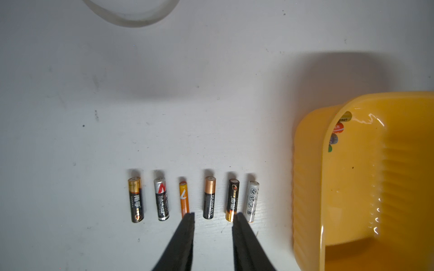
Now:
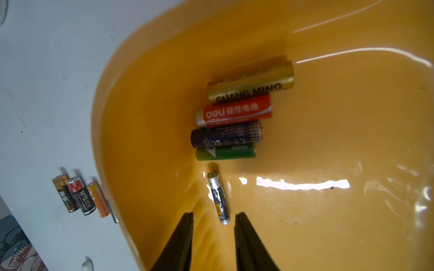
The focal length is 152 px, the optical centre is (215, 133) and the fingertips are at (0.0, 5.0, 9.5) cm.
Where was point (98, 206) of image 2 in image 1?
[186, 208]
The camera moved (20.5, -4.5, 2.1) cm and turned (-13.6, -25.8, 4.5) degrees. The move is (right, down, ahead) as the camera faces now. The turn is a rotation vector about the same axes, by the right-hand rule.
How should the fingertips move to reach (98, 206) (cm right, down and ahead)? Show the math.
In image 1: (186, 208)
Lens distortion: small
Without the rotation = (186, 208) rotated by (13.6, 25.8, -4.5) degrees = (260, 167)
Parallax in x = 260 - 98 = 162 px
Pixels from centre = 260 - 215 = 45 px
Depth = (focal length * move right - pixels from centre * move ahead) / parallax = (152 * 20.5 - 45 * 2.1) / 162 = (3116 - 94.5) / 162 = 3021.5 / 162 = 18.7 cm
Right of the camera ~ -14.4 cm
Down from the camera ~ 8.5 cm
Offset = (right, down, depth) - fingertips = (-14.4, 8.5, 18.7) - (0.0, 5.0, 9.5) = (-14.4, 3.5, 9.2) cm
Between the fingers? no
